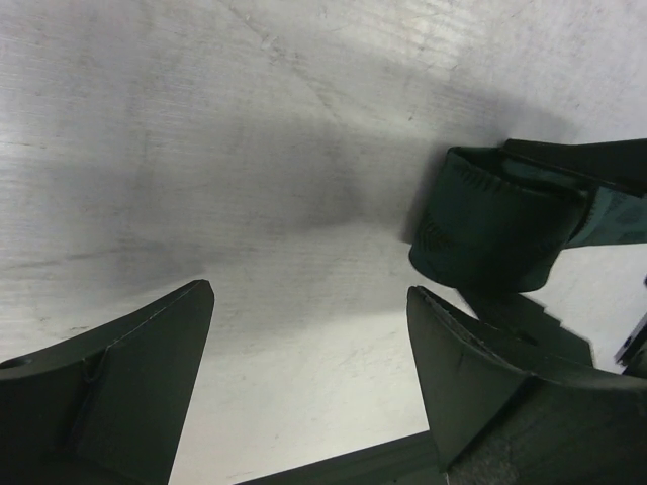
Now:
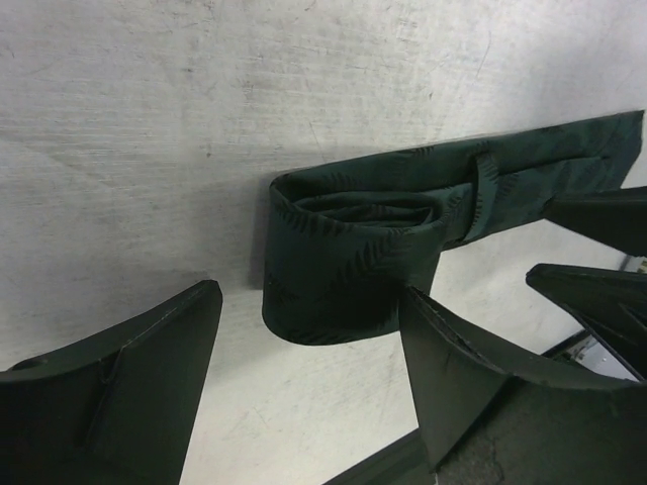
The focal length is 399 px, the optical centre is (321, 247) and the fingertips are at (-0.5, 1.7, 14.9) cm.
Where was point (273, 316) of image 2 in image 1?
[425, 259]
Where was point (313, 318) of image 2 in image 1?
[463, 264]
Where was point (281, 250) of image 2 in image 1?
[451, 205]
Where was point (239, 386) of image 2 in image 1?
[359, 325]
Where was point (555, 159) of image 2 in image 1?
out of view
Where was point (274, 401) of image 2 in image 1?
[377, 348]
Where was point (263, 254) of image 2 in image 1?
[421, 209]
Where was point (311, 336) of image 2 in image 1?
[456, 280]
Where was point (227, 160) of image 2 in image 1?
[421, 125]
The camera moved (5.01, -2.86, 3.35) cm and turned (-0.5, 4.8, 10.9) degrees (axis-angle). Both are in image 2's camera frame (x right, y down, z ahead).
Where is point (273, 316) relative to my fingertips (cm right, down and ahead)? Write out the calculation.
Same point in image 1: (425, 259)
Lens distortion: small
With the camera's turn undone = (425, 259) rotated by (0.5, -4.8, -10.9) degrees = (390, 239)
Disparity in x = 390 - 273 = 117 px
Pixels from centre = 390 - 321 = 69 px
Depth = (focal length · move right - pixels from centre · move ahead) / disparity = (399 · 5.01 - 69 · 3.35) / 117 = (1998.99 - 231.15) / 117 = 1767.84 / 117 = 15.1 cm
Right of the camera = (x - centre x) · depth / focal length = (273 - 321) · 15.1 / 399 = -1.8 cm
Down from the camera = (y - centre y) · depth / focal length = (316 - 247) · 15.1 / 399 = 2.6 cm
From the fingertips = (right, down, depth) - fingertips = (-1.8, 2.6, 15.1) - (-0.5, 1.7, 14.9) = (-1.3, 0.9, 0.2) cm
Would the fingertips close on that exact spot? yes
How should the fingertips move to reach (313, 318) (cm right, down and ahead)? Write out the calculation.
Same point in image 1: (463, 264)
Lens distortion: small
With the camera's turn undone = (463, 264) rotated by (0.5, -4.8, -10.9) degrees = (427, 237)
Disparity in x = 427 - 313 = 114 px
Pixels from centre = 427 - 321 = 106 px
Depth = (focal length · move right - pixels from centre · move ahead) / disparity = (399 · 5.01 - 106 · 3.35) / 114 = (1998.99 - 355.1) / 114 = 1643.89 / 114 = 14.4 cm
Right of the camera = (x - centre x) · depth / focal length = (313 - 321) · 14.4 / 399 = -0.3 cm
Down from the camera = (y - centre y) · depth / focal length = (318 - 247) · 14.4 / 399 = 2.6 cm
From the fingertips = (right, down, depth) - fingertips = (-0.3, 2.6, 14.4) - (-0.5, 1.7, 14.9) = (0.2, 0.9, -0.5) cm
Would the fingertips close on that exact spot? yes
